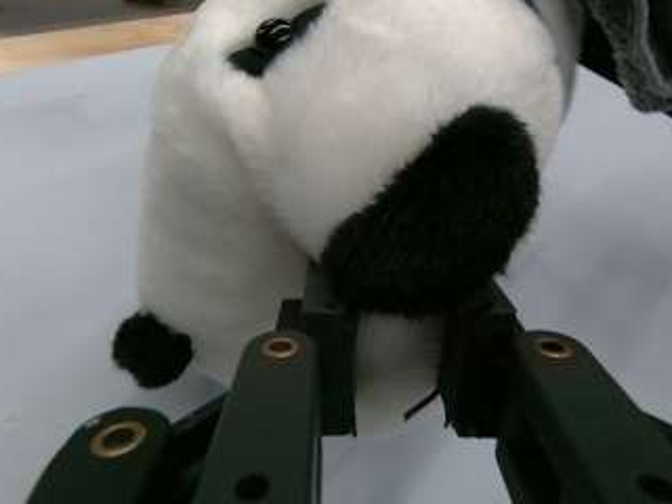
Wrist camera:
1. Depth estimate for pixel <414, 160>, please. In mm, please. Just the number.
94
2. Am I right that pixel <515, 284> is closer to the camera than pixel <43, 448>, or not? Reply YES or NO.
NO
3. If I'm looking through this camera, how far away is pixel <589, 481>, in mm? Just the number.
47
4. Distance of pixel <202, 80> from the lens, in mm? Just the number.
109
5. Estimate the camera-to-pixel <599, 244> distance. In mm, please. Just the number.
284
